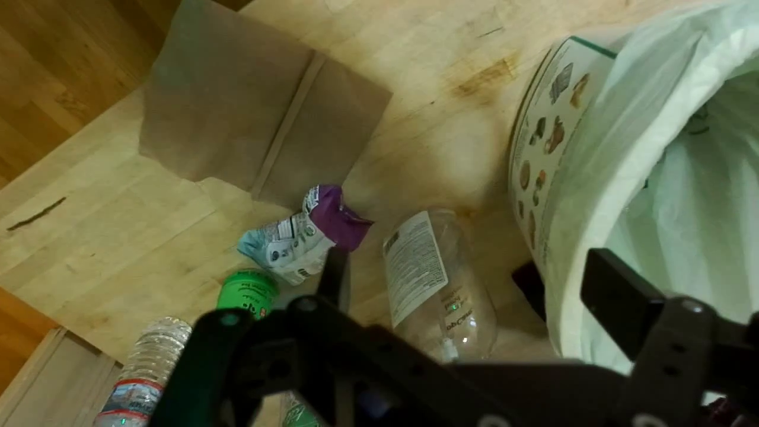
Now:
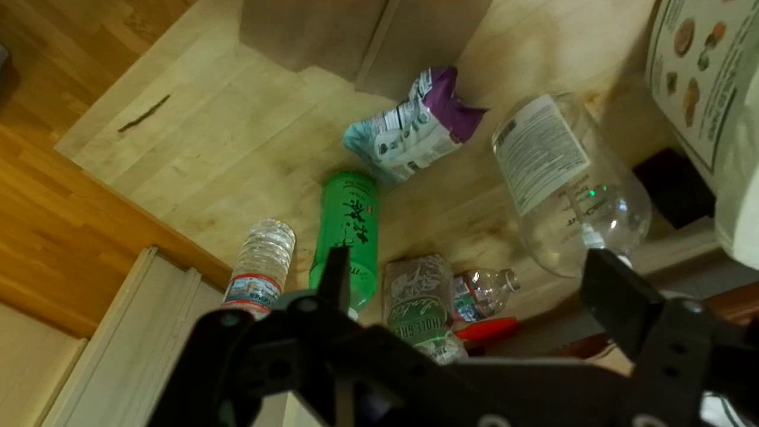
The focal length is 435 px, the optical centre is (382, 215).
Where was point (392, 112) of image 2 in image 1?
[286, 222]
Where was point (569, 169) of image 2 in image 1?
[432, 286]
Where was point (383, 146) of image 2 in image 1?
[275, 253]
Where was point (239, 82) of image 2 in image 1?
[137, 188]
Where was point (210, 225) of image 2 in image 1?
[103, 323]
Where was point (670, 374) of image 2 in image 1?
on the gripper
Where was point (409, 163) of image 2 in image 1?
[299, 270]
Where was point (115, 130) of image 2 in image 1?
[5, 229]
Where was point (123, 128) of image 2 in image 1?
[13, 227]
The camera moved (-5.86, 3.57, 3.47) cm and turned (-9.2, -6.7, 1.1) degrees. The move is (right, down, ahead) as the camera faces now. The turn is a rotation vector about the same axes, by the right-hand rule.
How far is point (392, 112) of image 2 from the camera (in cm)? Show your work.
In image 1: (286, 222)
Lens distortion: small
With the camera's turn undone = (286, 222) rotated by (9.2, 6.7, -1.1) degrees = (337, 154)
Disparity in x = 337 - 392 = -55 px
Pixels from centre = 337 - 382 = -45 px
Depth = (focal length × move right - pixels from centre × move ahead) / disparity = (435 × (-5.86) - (-45) × 3.47) / (-55) = (-2549.1 - (-156.15)) / (-55) = -2392.95 / (-55) = 43.5 cm
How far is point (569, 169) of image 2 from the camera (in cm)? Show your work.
In image 1: (432, 286)
Lens distortion: small
With the camera's turn undone = (432, 286) rotated by (9.2, 6.7, -1.1) degrees = (484, 215)
Disparity in x = 484 - 569 = -85 px
Pixels from centre = 484 - 382 = 102 px
Depth = (focal length × move right - pixels from centre × move ahead) / disparity = (435 × (-5.86) - 102 × 3.47) / (-85) = (-2549.1 - 353.94) / (-85) = -2903.04 / (-85) = 34.2 cm
